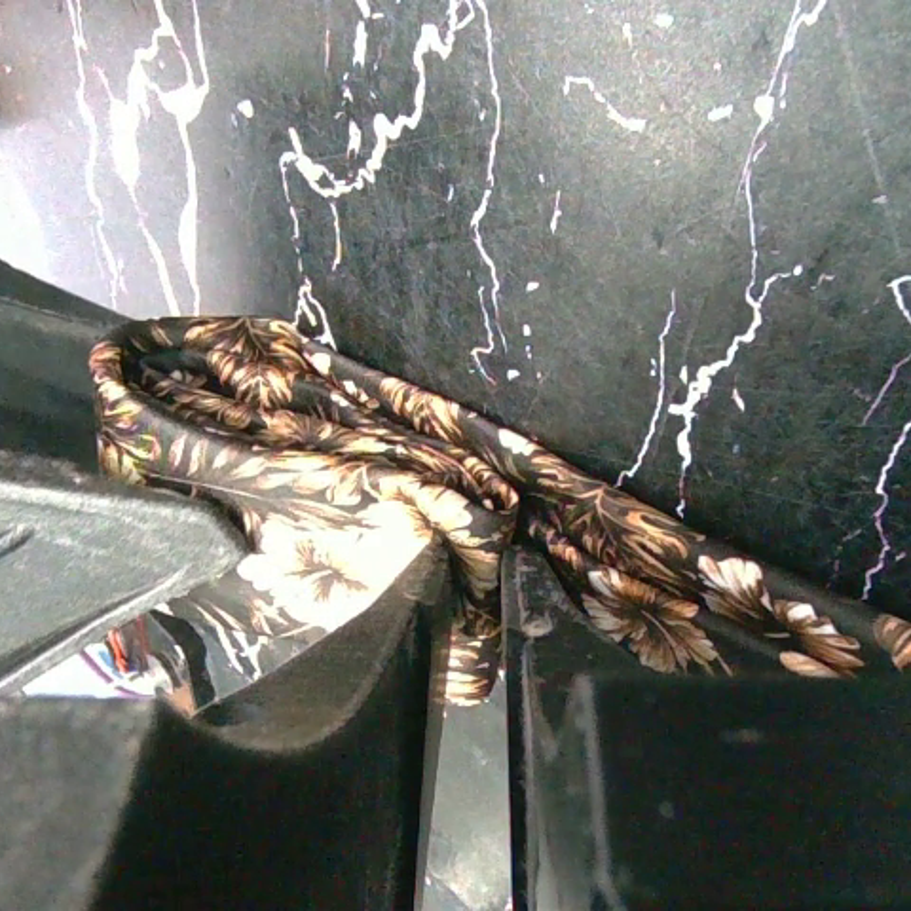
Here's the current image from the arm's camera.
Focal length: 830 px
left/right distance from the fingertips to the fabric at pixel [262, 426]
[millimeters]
From here, 40 millimeters left.
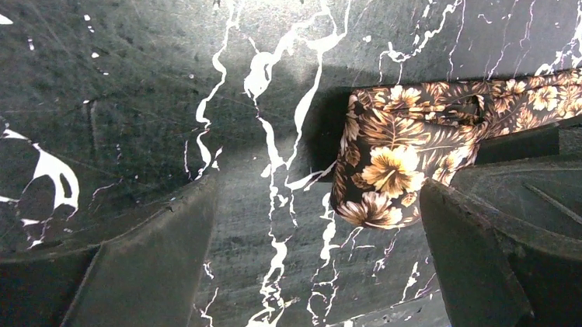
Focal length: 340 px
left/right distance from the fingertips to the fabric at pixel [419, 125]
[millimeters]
From here, 47 millimeters right.
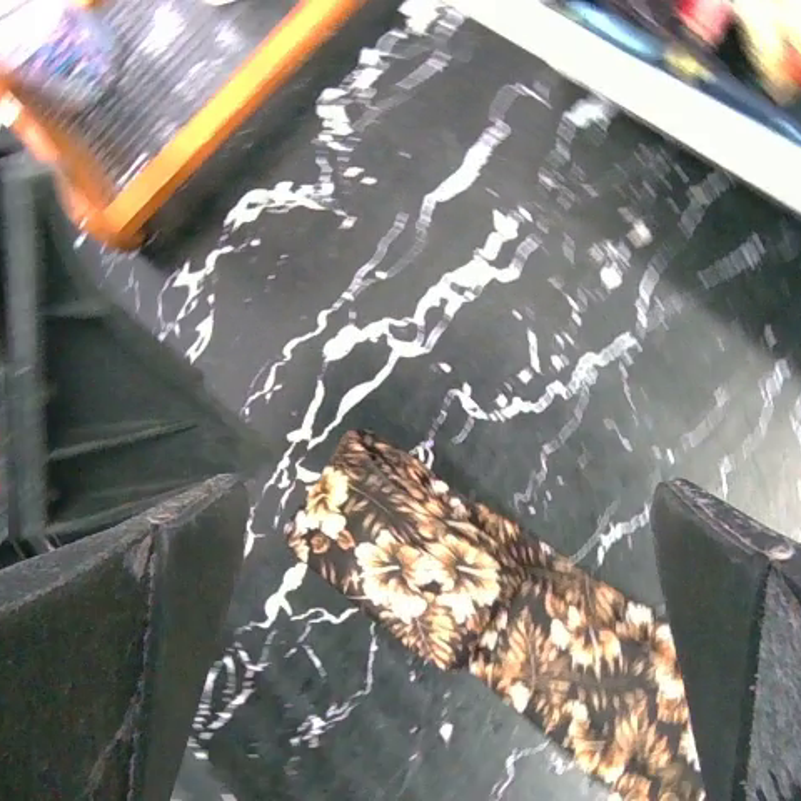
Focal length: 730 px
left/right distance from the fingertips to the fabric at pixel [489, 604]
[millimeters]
From here, 10 millimeters right.
